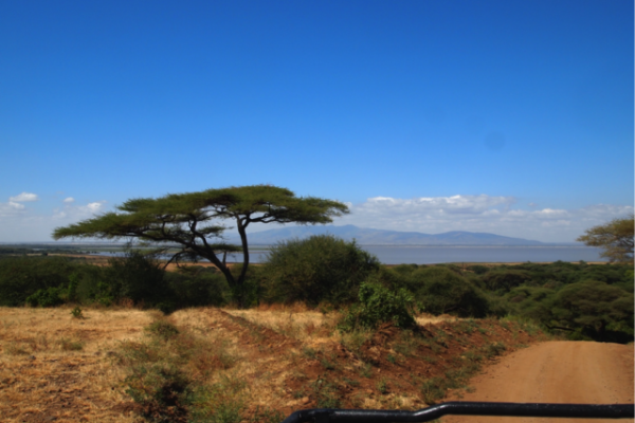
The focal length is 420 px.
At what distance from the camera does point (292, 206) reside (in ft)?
68.8

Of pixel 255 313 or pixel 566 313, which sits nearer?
pixel 255 313

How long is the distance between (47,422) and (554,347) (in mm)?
12187

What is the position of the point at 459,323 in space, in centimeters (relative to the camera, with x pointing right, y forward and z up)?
(443, 1315, -348)

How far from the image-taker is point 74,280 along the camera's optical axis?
58.9ft

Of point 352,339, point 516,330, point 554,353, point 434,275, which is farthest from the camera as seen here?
point 434,275

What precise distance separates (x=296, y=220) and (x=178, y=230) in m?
6.06

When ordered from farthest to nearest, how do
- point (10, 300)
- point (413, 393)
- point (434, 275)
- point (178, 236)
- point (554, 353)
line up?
point (434, 275) → point (178, 236) → point (10, 300) → point (554, 353) → point (413, 393)

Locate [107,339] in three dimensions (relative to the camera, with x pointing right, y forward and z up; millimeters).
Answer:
(-4817, 9680, -2949)

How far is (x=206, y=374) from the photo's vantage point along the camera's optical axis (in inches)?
297

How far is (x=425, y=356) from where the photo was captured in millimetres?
9211

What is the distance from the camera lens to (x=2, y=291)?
17406mm

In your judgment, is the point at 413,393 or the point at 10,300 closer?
the point at 413,393

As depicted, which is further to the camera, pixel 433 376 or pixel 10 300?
pixel 10 300

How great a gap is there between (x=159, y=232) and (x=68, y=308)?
5.84 m

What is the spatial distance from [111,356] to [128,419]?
2.85m

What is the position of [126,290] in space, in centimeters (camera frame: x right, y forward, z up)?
(-785, 1734, -324)

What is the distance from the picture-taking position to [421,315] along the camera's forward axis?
642 inches

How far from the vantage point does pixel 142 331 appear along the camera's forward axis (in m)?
10.8

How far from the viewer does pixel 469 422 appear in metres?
5.87

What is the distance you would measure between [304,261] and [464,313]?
13.3 m

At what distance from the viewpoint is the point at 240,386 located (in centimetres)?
652

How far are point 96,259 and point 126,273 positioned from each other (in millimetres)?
8213
